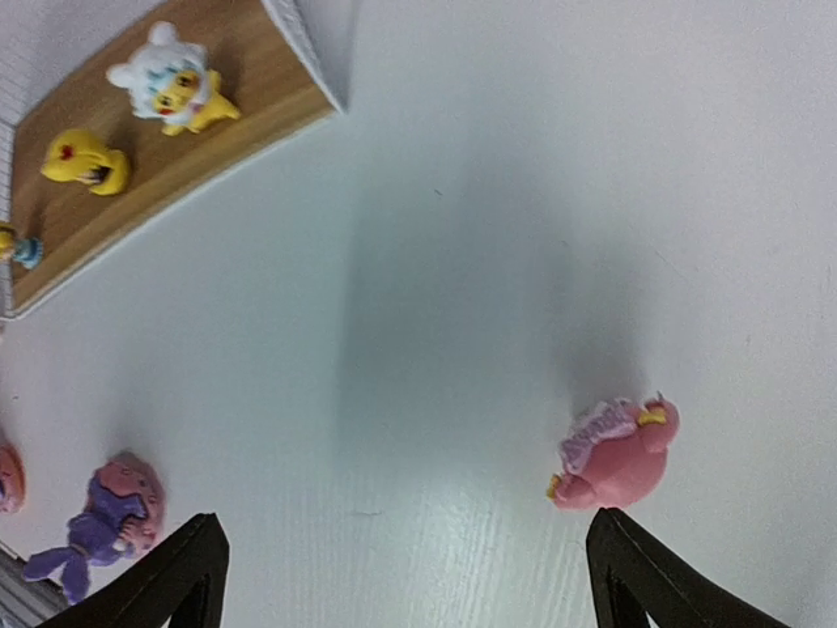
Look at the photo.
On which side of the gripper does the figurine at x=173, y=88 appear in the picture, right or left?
left

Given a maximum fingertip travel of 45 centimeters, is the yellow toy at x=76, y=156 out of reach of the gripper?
No.

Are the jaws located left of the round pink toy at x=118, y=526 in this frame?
No.

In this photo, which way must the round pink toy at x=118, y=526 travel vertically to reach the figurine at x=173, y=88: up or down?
up

